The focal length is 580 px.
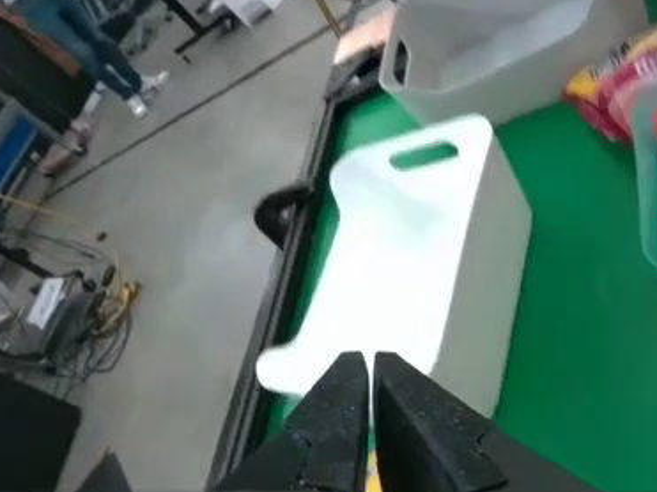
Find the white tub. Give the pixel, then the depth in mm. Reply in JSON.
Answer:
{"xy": [409, 271], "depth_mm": 459}

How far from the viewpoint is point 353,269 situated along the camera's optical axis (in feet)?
1.46

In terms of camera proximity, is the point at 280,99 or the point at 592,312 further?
the point at 280,99

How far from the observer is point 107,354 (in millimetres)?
2728

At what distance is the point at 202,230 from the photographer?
9.284 ft

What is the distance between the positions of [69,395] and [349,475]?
120.25 inches

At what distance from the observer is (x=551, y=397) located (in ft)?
1.07

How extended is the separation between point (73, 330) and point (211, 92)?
1800 millimetres

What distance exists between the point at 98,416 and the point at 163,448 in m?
0.59

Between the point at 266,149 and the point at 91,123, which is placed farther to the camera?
the point at 91,123

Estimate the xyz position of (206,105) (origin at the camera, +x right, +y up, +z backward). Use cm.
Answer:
(-81.2, 92.6, -382.3)

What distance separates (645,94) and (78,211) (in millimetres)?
4444

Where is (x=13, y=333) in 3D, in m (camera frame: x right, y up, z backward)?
(-1.854, -0.515, -3.288)

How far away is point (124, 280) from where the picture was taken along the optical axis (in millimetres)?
3074

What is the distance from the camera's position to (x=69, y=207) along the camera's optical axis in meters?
4.49

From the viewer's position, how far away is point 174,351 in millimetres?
2373

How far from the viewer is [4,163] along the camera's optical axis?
4686mm

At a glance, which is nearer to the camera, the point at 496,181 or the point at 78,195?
the point at 496,181
